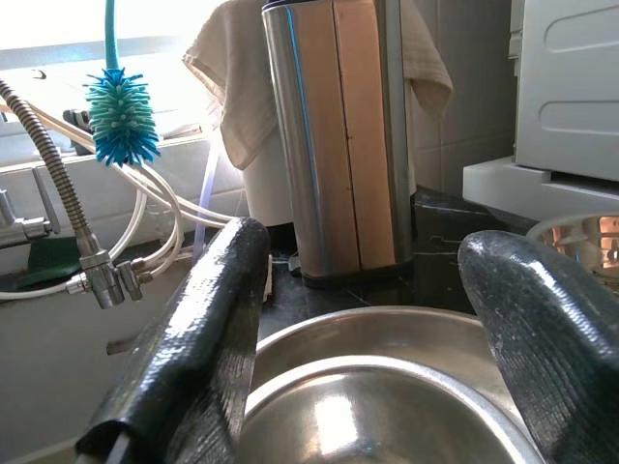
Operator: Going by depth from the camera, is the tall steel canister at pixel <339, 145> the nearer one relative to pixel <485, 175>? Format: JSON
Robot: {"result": true}
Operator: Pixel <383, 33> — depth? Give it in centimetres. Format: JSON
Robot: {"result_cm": 30.6}
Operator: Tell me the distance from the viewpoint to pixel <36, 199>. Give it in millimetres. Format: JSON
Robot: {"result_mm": 458}
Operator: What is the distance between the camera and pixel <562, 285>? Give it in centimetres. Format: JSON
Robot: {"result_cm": 6.6}
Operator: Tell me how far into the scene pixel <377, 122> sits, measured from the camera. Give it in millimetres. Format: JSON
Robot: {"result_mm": 327}
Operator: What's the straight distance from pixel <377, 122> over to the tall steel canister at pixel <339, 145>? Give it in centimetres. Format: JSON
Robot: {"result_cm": 3.7}
